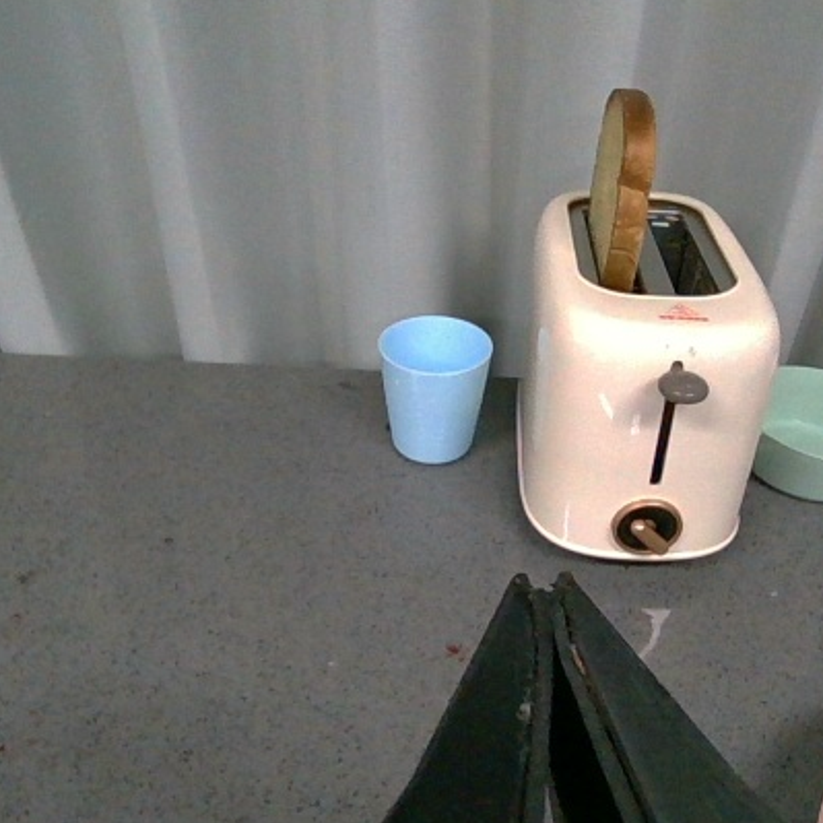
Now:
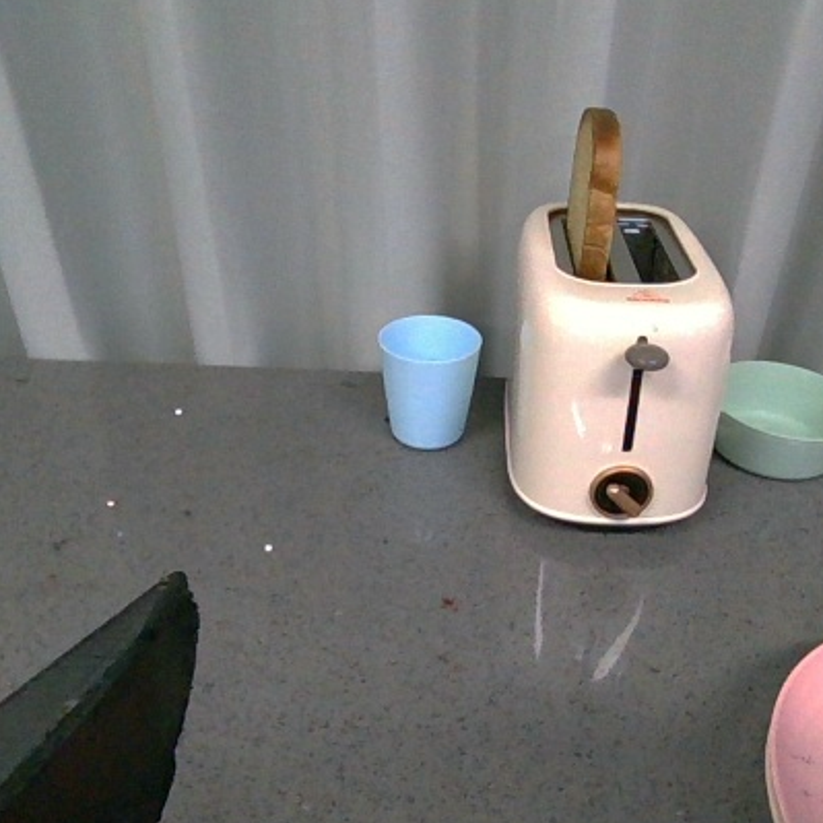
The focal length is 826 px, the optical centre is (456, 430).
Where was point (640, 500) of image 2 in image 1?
[667, 536]
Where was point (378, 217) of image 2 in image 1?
[379, 206]
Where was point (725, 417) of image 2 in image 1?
[762, 440]
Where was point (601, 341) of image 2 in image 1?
[629, 364]
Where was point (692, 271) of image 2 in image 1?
[731, 279]
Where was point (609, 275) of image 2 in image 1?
[637, 282]
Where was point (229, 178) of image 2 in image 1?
[215, 161]
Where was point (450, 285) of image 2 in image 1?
[458, 275]
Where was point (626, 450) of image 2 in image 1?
[653, 483]
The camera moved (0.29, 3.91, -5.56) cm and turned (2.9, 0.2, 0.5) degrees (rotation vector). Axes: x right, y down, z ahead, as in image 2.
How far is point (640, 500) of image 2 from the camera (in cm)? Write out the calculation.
Same point in image 1: (667, 536)
Lens distortion: small
Corrected for the turn = (667, 536) rotated by (-2.9, -0.2, -0.5) degrees = (667, 577)
Shift in y = 577 - 500 = 77 px
Pixels from centre = 577 - 430 = 147 px
Depth = (focal length * move down - pixels from centre * move ahead) / shift = (826 * 3.91 - 147 * (-5.56)) / 77 = (3229.66 - (-817.32)) / 77 = 4046.98 / 77 = 52.6 cm
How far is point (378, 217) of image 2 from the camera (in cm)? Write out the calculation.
Same point in image 1: (379, 206)
Lens distortion: small
Corrected for the turn = (379, 206) rotated by (-2.9, -0.2, -0.5) degrees = (375, 251)
Shift in y = 251 - 217 = 34 px
Pixels from centre = 251 - 430 = -179 px
Depth = (focal length * move down - pixels from centre * move ahead) / shift = (826 * 3.91 - (-179) * (-5.56)) / 34 = (3229.66 - 995.24) / 34 = 2234.42 / 34 = 65.7 cm
